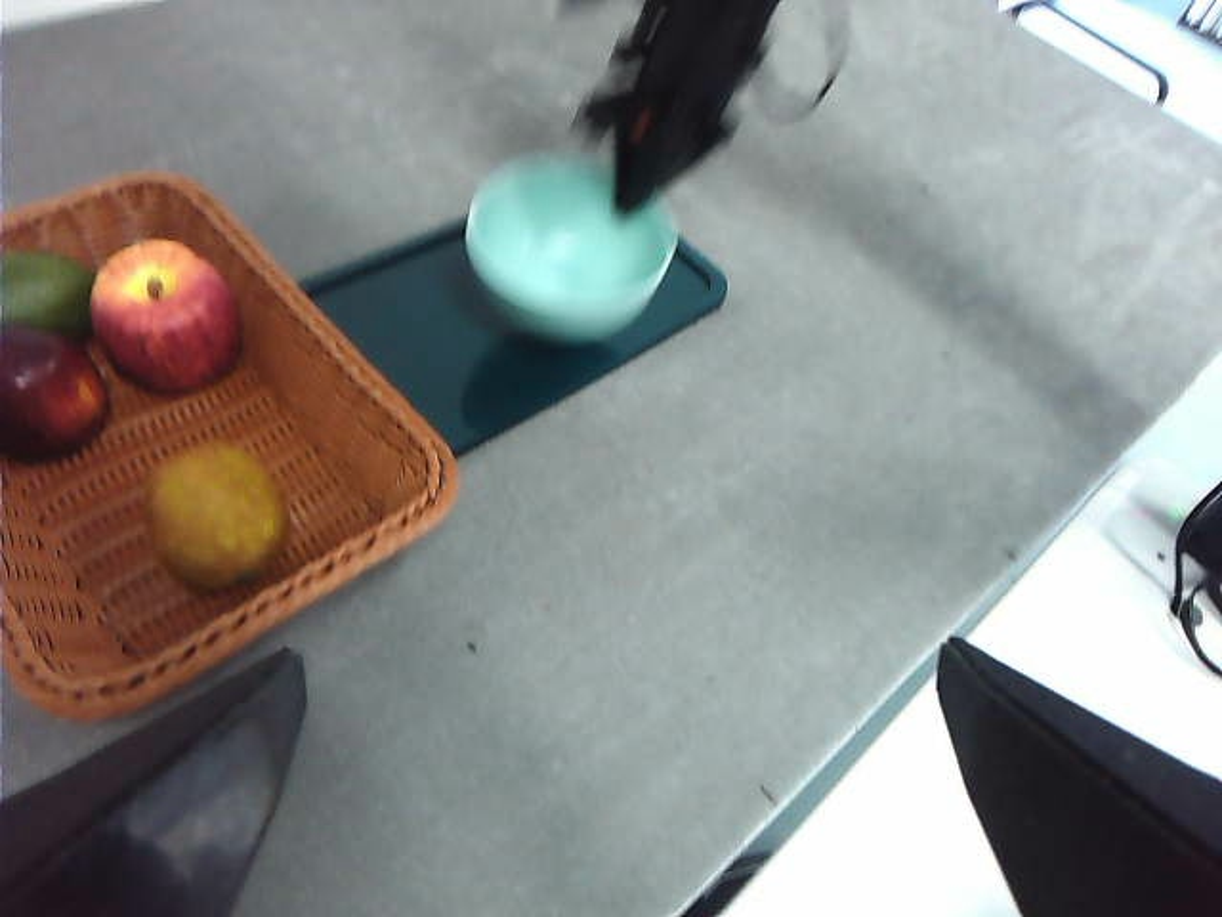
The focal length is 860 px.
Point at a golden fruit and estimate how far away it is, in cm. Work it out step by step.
Position in the image: (220, 512)
Edge pixels: (193, 447), (238, 581)
Span in pixels = √((238 − 193)² + (581 − 447)²) = 141 px
Physical span ≈ 6.7 cm
Depth = focal length × physical span ÷ span in pixels = 860 × 6.7 ÷ 141 = 40.9 cm
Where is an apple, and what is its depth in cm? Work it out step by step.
Position in the image: (165, 316)
Edge pixels: (111, 358), (221, 275)
Span in pixels = √((221 − 111)² + (358 − 275)²) = 138 px
Physical span ≈ 6.7 cm
Depth = focal length × physical span ÷ span in pixels = 860 × 6.7 ÷ 138 = 41.8 cm
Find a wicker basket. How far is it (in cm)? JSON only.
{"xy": [365, 392], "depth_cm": 43.3}
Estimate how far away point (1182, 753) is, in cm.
46.1
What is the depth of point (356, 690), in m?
0.41
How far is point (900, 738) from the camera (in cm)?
44.2
